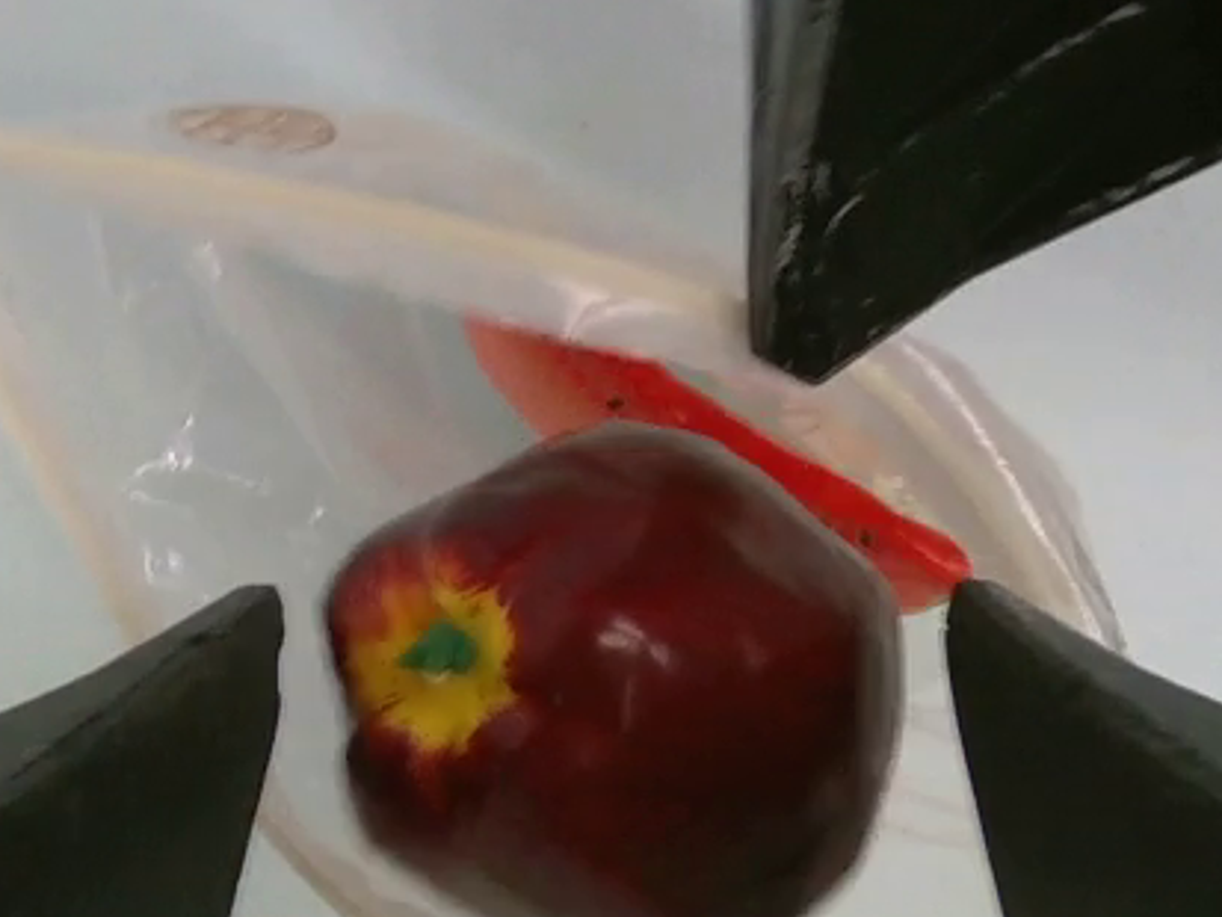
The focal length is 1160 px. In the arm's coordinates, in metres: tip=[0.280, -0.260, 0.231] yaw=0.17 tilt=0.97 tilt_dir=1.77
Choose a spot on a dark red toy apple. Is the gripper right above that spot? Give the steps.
Dark red toy apple: at (622, 670)
Spot straight below the gripper: (614, 611)
Offset right in the picture ~ 0.001 m
Offset up in the picture ~ -0.006 m
Picture right, in the arm's axes = (cos(yaw), sin(yaw)) = (cos(0.17), sin(0.17)) = (0.986, 0.169)
Picture up, in the arm's axes = (-sin(yaw), cos(yaw)) = (-0.169, 0.986)
Move = offset right * picture right + offset up * picture up = 0.001 * (0.986, 0.169) + (-0.006) * (-0.169, 0.986) = (0.002, -0.006) m
Goal = tip + move = (0.280, -0.260) + (0.002, -0.006) = (0.282, -0.266) m
Distance to move = sqrt(0.002**2 + (-0.006)**2) = 0.006 m
Lined up (within 0.02 m)? 0.006 < 0.02, so yes
